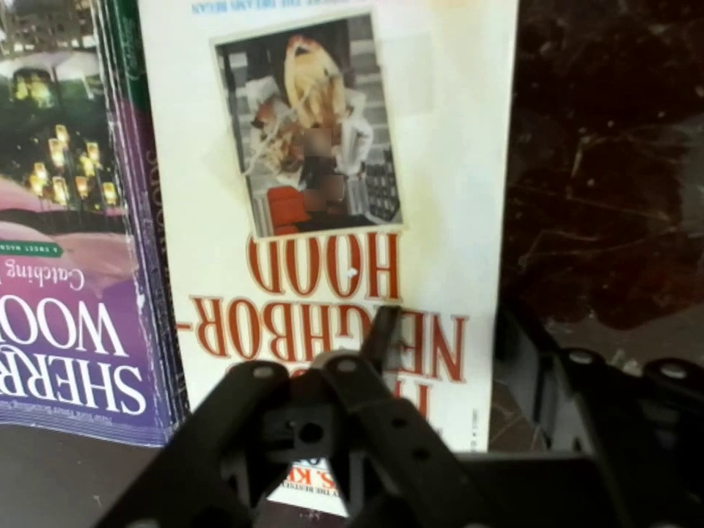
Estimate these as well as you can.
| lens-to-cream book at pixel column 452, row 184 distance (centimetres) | 14 |
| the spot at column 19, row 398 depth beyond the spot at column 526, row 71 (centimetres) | 7 |
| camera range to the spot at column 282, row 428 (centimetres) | 11 |
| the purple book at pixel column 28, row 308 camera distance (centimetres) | 20 |
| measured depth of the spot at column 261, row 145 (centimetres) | 15 |
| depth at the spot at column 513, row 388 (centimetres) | 15 |
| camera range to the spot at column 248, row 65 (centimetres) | 15 |
